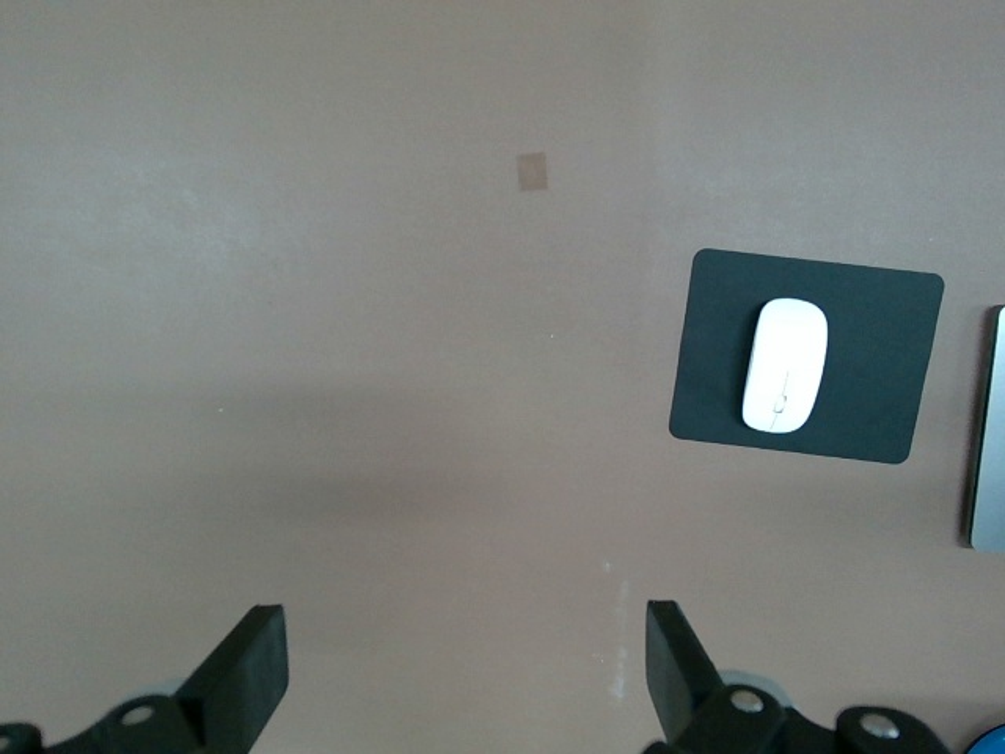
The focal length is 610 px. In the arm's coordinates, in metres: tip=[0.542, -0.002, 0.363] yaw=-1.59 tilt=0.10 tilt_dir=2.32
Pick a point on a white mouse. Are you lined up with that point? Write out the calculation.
White mouse: pixel (790, 338)
Spot straight below the gripper: (525, 388)
Offset right in the picture ≈ 0.216 m
Offset up in the picture ≈ 0.042 m
Picture right, in the arm's axes = (cos(yaw), sin(yaw)) = (cos(-1.59), sin(-1.59)) = (-0.019, -1.000)
Picture up, in the arm's axes = (-sin(yaw), cos(yaw)) = (1.000, -0.019)
Move = offset right * picture right + offset up * picture up = 0.216 * (-0.019, -1.000) + 0.042 * (1.000, -0.019) = (0.038, -0.217) m
Target = tip + move = (0.542, -0.002) + (0.038, -0.217) = (0.580, -0.219) m
Length of the move = sqrt(0.038^2 + (-0.217)^2) = 0.220 m
Lined up (within 0.02 m)? 0.220 >= 0.02, so no
